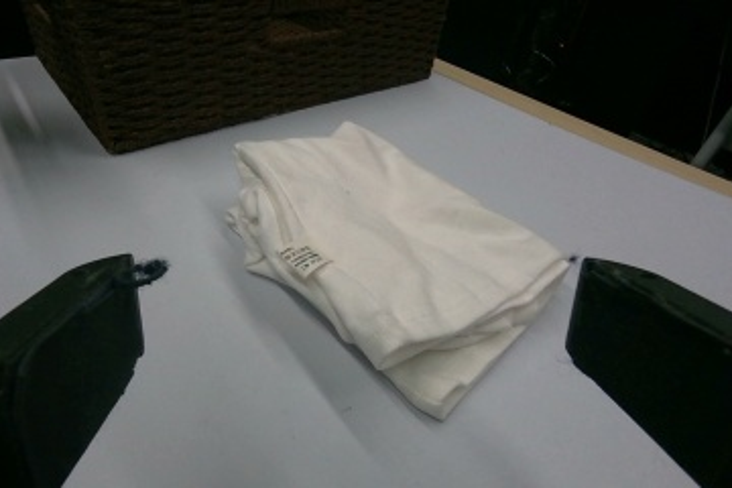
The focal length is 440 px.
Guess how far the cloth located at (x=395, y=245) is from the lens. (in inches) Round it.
9 in from the camera.

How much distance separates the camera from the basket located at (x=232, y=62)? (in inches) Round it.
14 in from the camera.

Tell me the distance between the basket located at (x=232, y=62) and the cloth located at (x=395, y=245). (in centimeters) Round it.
Estimated: 23 cm.

